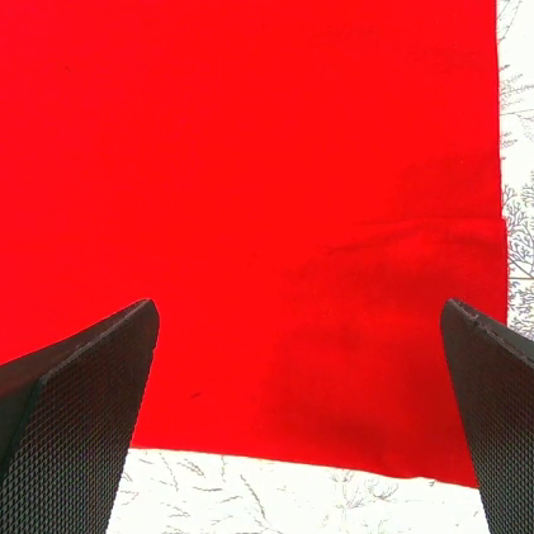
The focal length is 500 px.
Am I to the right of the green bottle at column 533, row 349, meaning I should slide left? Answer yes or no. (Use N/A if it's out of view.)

N/A

Along the direction of approach, how far does the red cloth at column 226, row 165 lie ahead of the tips? In mm, please. No need to be exact. (Use N/A if it's out of view.)

88 mm

